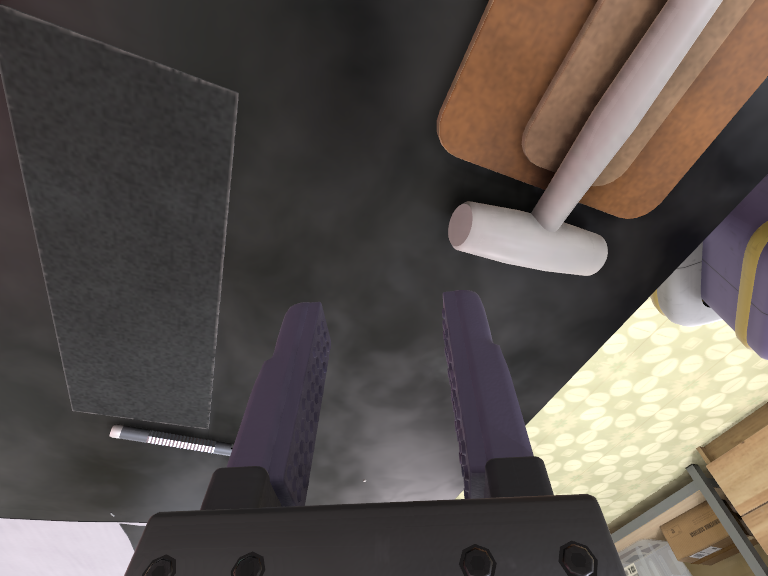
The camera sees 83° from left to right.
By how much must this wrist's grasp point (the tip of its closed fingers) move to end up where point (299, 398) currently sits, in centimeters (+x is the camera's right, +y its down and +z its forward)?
(-1.9, 1.6, -3.2)

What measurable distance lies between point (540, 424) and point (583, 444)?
10.45 inches

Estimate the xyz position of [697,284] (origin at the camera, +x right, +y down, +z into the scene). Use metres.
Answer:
(0.295, -0.003, 0.408)

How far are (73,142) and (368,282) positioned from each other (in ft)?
0.392

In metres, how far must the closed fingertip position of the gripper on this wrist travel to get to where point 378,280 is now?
0.067

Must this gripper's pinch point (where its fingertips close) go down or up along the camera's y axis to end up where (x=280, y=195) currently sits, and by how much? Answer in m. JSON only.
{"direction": "up", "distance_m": 0.044}

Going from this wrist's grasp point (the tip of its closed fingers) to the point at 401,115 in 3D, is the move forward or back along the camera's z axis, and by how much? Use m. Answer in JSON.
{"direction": "forward", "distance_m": 0.021}

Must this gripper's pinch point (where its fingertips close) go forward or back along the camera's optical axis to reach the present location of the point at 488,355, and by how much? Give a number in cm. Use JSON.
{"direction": "back", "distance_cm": 2.9}

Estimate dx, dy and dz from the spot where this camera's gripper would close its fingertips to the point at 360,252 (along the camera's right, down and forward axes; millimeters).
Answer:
(-10, -24, 55)

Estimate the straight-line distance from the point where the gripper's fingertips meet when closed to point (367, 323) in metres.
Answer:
0.082

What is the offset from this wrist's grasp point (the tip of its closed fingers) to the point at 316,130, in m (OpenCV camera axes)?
(-0.024, -0.064, 0.022)

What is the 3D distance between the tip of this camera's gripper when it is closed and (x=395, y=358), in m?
0.103

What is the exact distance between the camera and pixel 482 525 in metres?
0.062

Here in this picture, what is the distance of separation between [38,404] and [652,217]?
0.315 m

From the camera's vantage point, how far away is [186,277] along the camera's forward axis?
18.6 centimetres

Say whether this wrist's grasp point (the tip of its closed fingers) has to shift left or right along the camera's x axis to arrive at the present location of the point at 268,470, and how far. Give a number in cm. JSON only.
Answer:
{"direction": "left", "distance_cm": 2.3}

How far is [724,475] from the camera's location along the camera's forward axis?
167.5cm

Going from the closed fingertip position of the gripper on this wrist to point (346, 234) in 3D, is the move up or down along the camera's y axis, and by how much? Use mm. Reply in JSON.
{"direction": "up", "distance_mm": 31}

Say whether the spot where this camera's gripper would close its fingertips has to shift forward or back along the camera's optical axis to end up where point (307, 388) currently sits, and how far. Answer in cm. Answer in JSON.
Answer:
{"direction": "back", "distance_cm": 2.6}

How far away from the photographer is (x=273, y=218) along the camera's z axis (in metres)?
0.172
